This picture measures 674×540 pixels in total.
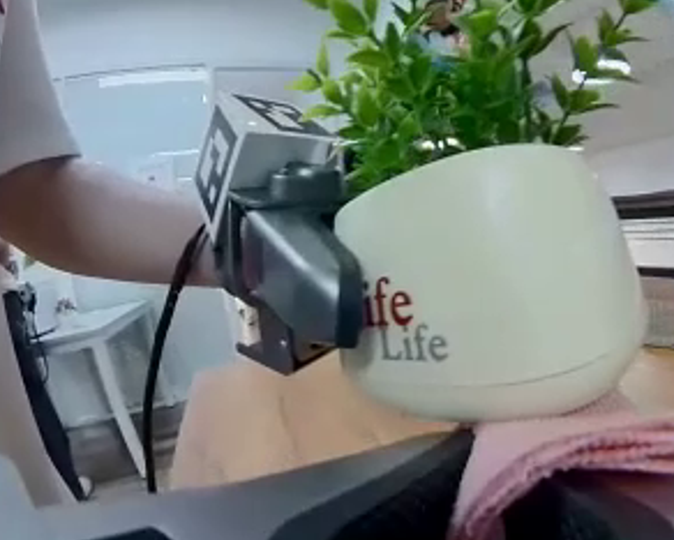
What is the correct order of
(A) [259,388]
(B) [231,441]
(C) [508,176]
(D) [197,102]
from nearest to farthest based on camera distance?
(C) [508,176], (B) [231,441], (A) [259,388], (D) [197,102]

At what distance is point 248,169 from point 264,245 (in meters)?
0.06

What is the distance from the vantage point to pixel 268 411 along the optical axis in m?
0.47

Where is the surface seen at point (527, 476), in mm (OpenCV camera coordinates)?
(43, 54, 71)

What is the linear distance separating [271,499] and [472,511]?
5.0 centimetres

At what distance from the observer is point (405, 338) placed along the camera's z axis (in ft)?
0.34

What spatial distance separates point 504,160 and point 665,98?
20.313 ft

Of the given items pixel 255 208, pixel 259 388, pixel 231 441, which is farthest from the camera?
pixel 259 388

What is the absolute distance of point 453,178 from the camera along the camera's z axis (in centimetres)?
9.7

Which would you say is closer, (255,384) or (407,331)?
(407,331)

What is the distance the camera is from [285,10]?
2434mm

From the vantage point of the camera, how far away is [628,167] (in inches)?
168.08

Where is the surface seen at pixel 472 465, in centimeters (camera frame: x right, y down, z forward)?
(3.3, 5.5, 8.5)

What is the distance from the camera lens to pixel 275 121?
197 mm

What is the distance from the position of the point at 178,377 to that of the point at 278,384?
7.525 feet

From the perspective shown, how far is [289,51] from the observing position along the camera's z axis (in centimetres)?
248.0

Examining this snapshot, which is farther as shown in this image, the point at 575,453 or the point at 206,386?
the point at 206,386

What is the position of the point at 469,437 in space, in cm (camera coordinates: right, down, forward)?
(3.6, 5.1, 9.3)

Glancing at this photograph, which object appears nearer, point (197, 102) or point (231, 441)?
point (231, 441)

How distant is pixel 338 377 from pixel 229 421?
16.1cm

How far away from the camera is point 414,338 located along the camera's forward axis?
107 mm

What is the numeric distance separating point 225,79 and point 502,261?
2954 mm

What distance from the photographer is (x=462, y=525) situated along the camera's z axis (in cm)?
7.9
